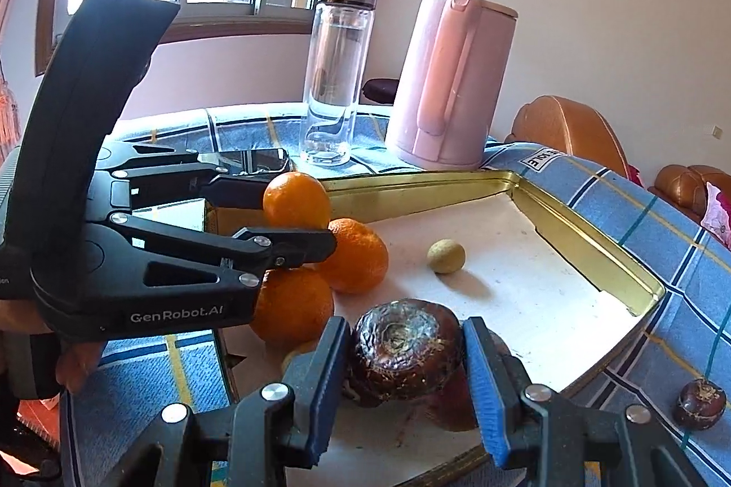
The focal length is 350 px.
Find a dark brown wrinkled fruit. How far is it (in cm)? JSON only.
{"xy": [406, 353], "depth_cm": 10.4}
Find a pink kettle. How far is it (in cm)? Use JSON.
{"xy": [460, 45], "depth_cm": 30.2}
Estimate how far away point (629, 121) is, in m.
2.009
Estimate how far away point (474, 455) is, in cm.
10.1
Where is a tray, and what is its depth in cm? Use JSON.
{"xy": [416, 458], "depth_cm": 13.1}
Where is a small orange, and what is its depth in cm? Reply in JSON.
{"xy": [293, 201], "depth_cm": 16.9}
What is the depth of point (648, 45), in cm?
169.0
